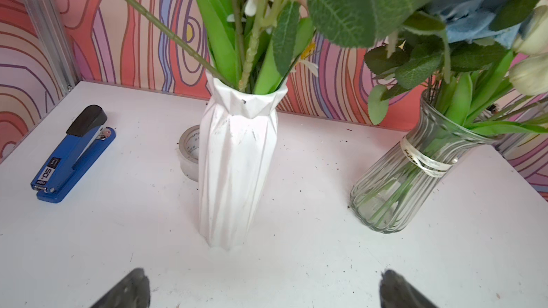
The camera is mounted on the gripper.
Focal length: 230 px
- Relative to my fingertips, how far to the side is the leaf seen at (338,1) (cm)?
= right: 3.0
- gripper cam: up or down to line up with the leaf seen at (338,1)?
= up
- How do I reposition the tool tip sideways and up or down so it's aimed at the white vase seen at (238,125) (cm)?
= left: 1.7, up: 1.7
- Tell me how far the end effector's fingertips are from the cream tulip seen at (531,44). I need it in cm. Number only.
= 27.8
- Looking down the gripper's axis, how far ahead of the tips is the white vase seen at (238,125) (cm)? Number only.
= 12.1
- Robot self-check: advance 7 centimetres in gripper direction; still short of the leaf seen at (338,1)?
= No.
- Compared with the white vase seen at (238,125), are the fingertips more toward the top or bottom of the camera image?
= Bottom.
